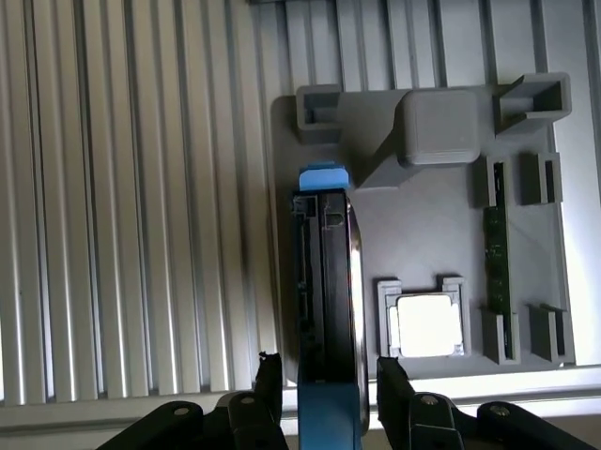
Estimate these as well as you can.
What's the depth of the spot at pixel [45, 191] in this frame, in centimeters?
I'd say 28.8cm.
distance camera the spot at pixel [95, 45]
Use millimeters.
Around 290mm.
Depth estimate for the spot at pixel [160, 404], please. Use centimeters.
Around 28.3cm.
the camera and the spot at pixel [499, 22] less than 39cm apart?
Yes.
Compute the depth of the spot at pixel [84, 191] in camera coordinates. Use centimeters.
Looks like 28.7cm.
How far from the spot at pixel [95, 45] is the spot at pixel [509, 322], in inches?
My estimate is 14.5in.
